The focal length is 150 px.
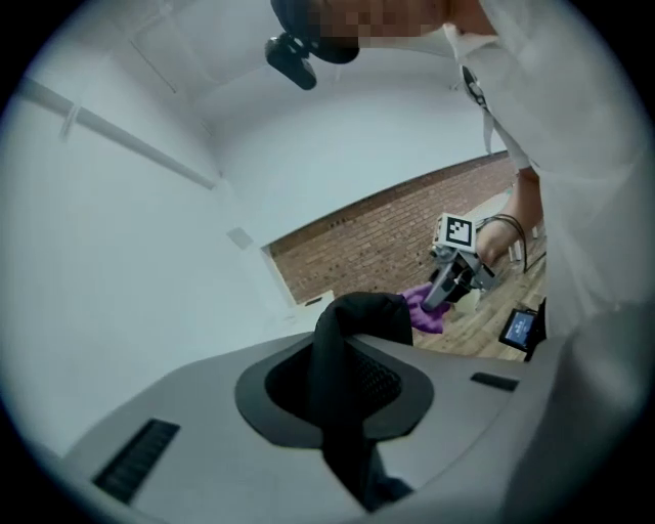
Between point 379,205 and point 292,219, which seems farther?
point 379,205

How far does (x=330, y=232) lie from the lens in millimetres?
1616

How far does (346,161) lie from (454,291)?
1.585m

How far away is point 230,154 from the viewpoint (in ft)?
4.205

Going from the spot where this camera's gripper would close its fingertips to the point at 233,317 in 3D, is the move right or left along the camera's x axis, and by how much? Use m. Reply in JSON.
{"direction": "left", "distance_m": 0.609}

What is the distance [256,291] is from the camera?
4.421 ft

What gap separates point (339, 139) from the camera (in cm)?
139.4

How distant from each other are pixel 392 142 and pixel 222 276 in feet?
7.095

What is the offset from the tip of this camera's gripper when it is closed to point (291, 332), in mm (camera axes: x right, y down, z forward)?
(-253, 466, 891)

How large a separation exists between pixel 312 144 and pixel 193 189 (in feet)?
4.032

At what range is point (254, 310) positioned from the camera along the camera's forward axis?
113.8cm

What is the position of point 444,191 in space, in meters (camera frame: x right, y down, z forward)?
(1.583, -0.883, 1.685)

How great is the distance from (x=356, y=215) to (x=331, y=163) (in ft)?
1.983

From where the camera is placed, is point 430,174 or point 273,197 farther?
point 430,174

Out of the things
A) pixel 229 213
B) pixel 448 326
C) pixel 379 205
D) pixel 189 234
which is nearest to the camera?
pixel 189 234

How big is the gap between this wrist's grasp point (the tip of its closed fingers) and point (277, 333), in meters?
1.161

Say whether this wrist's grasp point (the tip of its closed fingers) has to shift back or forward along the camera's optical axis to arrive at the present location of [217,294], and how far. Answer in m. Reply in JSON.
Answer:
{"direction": "forward", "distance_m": 0.755}

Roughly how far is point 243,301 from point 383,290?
4.753 feet

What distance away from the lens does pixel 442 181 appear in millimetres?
1671

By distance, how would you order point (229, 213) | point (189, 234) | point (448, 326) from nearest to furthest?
point (189, 234), point (448, 326), point (229, 213)

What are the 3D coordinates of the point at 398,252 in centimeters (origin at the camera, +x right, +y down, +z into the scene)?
(83.8, -6.3, 169.9)

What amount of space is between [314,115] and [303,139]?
365mm

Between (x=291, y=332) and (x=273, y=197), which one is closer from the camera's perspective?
(x=291, y=332)

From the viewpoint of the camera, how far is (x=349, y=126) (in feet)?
4.559

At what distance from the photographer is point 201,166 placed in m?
1.246

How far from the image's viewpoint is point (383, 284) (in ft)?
5.619

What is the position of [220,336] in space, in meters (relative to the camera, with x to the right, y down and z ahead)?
(-0.576, 0.429, 0.692)
